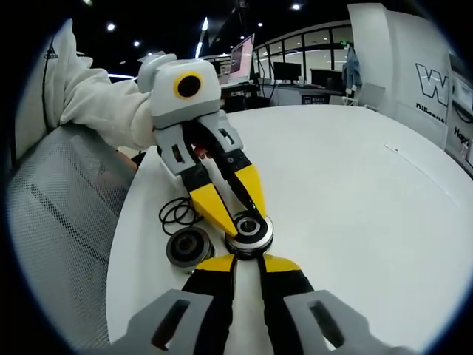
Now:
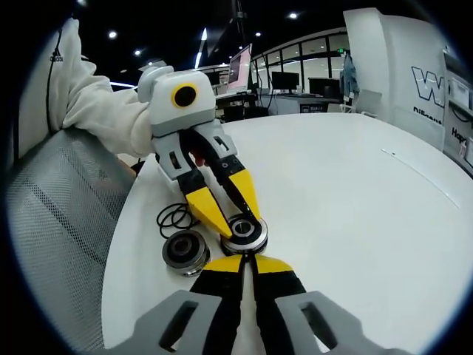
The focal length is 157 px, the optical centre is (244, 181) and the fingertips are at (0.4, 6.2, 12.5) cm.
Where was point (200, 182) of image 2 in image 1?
[205, 178]
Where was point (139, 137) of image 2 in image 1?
[139, 128]
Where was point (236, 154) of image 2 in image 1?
[241, 149]
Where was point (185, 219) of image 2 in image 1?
[188, 214]
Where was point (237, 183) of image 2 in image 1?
[243, 180]
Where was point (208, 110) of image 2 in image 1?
[213, 101]
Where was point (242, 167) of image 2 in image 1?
[248, 162]
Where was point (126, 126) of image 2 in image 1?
[126, 118]
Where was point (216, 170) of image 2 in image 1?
[221, 164]
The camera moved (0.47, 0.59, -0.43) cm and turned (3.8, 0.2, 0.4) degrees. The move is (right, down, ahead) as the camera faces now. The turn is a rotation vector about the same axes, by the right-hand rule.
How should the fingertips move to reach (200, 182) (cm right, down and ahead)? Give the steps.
In image 1: (205, 178)
Lens distortion: small
Without the rotation = (205, 178) rotated by (-3.8, -0.2, -0.4) degrees = (204, 189)
Disparity in y = 189 - 182 = 7 px, too small to triangulate
Estimated depth: about 13.3 cm
Right of the camera = (x - centre x) * depth / focal length = (200 - 244) * 13.3 / 157 = -3.7 cm
Down from the camera = (y - centre y) * depth / focal length = (182 - 181) * 13.3 / 157 = 0.1 cm
From the fingertips = (right, down, depth) - fingertips = (-3.7, 0.1, 13.3) - (0.4, 6.2, 12.5) = (-4.1, -6.1, 0.8) cm
If I closed now, would that point be between the fingertips? no
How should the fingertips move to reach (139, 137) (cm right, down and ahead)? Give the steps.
In image 1: (139, 128)
Lens distortion: too large to triangulate
Estimated depth: about 19.0 cm
Right of the camera: about -15.8 cm
Down from the camera: about -6.7 cm
From the fingertips = (right, down, depth) - fingertips = (-15.8, -6.7, 19.0) - (0.4, 6.2, 12.5) = (-16.2, -12.9, 6.5) cm
If I closed now, would that point be between the fingertips? no
